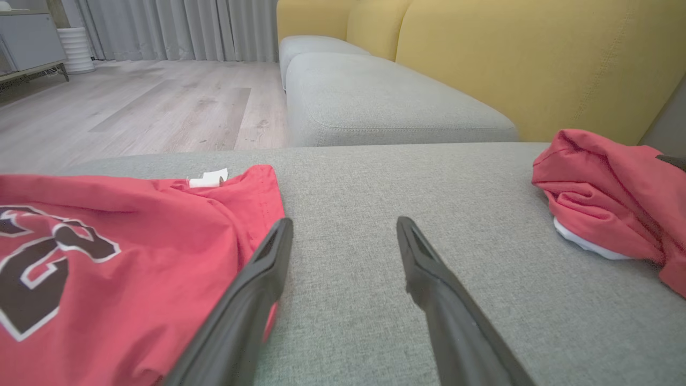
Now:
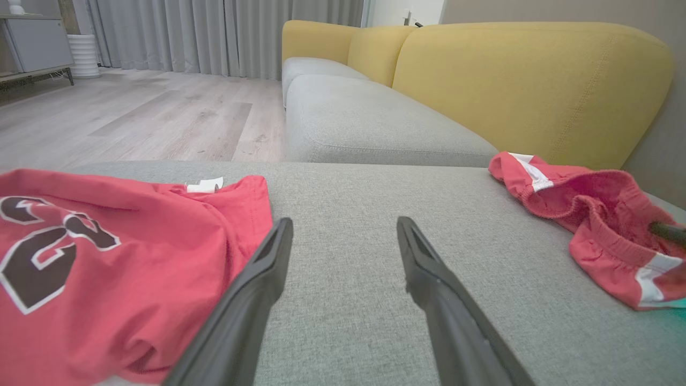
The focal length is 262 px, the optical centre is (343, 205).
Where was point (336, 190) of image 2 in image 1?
[349, 175]
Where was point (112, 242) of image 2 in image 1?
[111, 250]
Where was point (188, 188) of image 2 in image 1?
[191, 183]
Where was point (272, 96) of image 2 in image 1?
[270, 79]
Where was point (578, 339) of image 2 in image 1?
[631, 330]
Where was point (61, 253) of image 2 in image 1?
[53, 268]
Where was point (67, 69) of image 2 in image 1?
[61, 65]
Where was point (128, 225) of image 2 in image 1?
[128, 230]
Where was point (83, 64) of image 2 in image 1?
[77, 59]
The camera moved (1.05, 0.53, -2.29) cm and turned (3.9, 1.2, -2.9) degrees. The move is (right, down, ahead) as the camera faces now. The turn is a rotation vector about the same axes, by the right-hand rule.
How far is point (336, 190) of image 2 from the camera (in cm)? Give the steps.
Match in image 1: (349, 175)
Lens distortion: small
Corrected for the turn = (349, 175) rotated by (-3.9, -1.2, 2.9) degrees = (345, 193)
Disparity in x = 345 - 336 = 9 px, too small to triangulate
Depth: about 31.2 cm
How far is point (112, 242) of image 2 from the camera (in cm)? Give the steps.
Match in image 1: (111, 250)
Lens distortion: too large to triangulate
Depth: about 17.1 cm
